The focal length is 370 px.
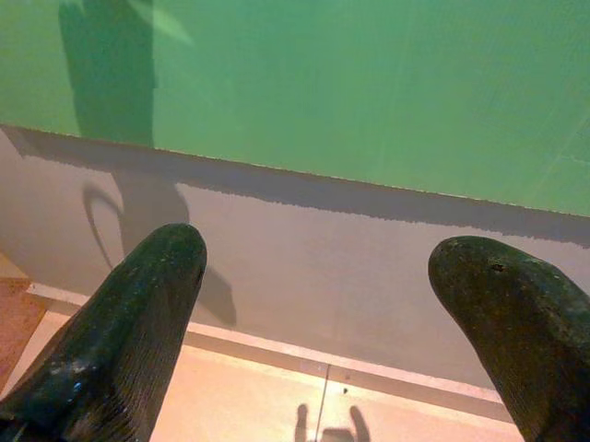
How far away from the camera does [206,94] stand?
0.308 m

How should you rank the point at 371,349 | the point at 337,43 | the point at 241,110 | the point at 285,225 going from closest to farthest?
1. the point at 337,43
2. the point at 241,110
3. the point at 285,225
4. the point at 371,349

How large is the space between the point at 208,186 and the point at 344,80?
20.2 centimetres

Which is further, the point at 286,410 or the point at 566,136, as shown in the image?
the point at 286,410

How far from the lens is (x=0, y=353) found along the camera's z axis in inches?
31.20

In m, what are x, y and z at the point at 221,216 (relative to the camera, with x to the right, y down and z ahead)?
(-0.087, -0.001, 0.443)

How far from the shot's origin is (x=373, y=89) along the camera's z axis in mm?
266

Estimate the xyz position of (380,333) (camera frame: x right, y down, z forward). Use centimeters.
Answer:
(12.8, 17.6, 56.2)

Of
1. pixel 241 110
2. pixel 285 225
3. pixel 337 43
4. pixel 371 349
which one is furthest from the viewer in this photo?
pixel 371 349

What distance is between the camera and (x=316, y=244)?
0.431 metres

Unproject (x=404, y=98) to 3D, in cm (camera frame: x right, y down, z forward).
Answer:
(7.8, -8.4, 26.5)

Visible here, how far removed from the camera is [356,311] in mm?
528

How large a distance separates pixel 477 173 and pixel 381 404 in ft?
1.917

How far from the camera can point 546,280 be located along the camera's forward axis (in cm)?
6.9

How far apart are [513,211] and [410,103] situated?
13.6 cm

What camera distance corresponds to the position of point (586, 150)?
25.8 centimetres

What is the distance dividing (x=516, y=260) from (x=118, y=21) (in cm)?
31.5

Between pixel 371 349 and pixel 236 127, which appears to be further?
pixel 371 349

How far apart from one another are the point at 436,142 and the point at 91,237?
1.721ft

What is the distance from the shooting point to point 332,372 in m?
0.722

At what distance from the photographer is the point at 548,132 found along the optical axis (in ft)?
0.838

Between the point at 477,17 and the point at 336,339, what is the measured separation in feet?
1.711

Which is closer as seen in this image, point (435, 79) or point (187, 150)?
point (435, 79)
